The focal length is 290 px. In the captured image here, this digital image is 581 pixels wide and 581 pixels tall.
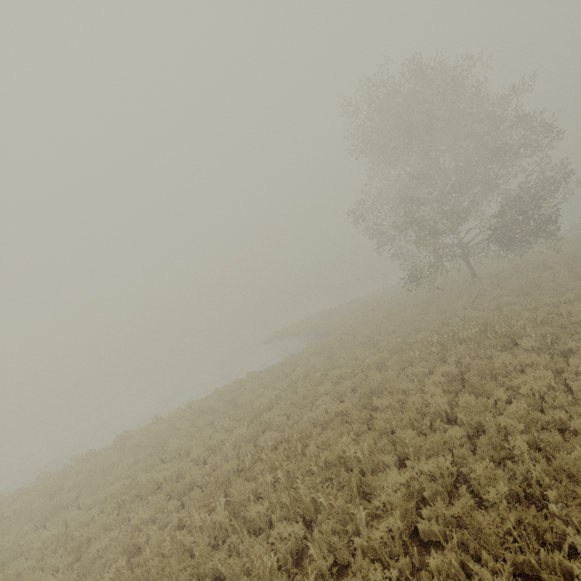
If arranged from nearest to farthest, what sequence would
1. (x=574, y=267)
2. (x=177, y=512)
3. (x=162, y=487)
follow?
(x=177, y=512) → (x=162, y=487) → (x=574, y=267)

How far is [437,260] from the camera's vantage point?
2255cm

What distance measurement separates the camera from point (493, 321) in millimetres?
12719

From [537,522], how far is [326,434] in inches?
207

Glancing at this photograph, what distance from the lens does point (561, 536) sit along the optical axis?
13.7ft

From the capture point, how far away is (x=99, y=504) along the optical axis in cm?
963

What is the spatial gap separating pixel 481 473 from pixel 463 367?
4907 mm

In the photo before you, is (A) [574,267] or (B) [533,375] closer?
(B) [533,375]

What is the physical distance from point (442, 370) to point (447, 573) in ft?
20.6

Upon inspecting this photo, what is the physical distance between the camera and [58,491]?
11828 millimetres

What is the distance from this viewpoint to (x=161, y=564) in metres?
6.06

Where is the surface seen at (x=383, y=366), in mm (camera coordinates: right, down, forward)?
(3871, 3154, 12086)

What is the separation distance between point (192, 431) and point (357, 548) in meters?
10.2

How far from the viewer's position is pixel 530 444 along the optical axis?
591 cm

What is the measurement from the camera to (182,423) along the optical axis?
14164 mm

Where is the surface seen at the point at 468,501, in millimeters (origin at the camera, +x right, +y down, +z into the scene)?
(3051, 3610, 4969)

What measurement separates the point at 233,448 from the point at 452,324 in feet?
36.2

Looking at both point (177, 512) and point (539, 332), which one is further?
point (539, 332)

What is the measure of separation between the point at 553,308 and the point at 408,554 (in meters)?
12.2

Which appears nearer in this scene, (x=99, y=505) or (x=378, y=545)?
(x=378, y=545)

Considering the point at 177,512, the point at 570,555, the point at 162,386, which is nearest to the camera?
the point at 570,555
